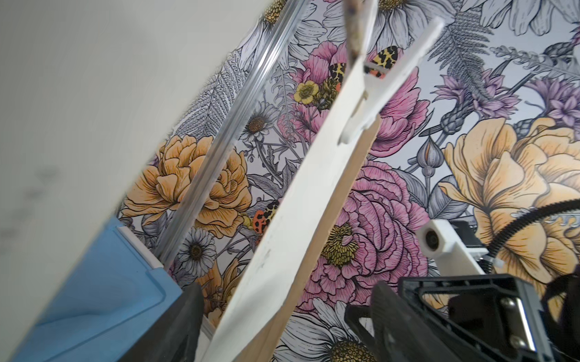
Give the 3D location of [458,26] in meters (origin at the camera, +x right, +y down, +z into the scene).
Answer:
(0.361, -0.311, 0.476)

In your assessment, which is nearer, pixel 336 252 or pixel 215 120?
pixel 336 252

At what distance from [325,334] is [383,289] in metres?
0.510

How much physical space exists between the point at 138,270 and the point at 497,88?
0.682 m

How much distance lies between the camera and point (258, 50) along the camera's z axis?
1.915 feet

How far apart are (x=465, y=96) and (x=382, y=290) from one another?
53.5 cm

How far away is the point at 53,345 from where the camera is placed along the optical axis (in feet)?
0.638

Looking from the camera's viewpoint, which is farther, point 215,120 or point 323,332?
point 215,120

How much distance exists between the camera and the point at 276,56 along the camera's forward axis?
0.606 m

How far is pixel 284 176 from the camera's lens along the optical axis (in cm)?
58.4

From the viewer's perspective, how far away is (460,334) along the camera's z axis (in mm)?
148

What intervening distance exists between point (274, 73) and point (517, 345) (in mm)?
627

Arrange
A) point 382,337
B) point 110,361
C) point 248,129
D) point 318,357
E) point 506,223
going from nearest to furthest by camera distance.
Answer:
point 382,337 → point 110,361 → point 506,223 → point 318,357 → point 248,129

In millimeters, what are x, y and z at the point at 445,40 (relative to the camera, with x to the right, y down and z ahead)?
(338, -287, 483)

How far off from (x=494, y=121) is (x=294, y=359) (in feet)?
2.049

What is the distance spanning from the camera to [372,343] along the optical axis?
229 mm

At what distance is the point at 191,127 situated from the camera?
1.756ft

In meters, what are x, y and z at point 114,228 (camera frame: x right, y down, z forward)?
(-0.258, 0.065, 0.346)

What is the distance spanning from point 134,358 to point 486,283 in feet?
0.681

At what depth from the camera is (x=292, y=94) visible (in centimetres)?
59.5

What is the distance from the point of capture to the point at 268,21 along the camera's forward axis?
565 millimetres

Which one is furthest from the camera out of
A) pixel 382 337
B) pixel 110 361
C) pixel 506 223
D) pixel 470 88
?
pixel 470 88

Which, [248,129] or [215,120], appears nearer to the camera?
[215,120]
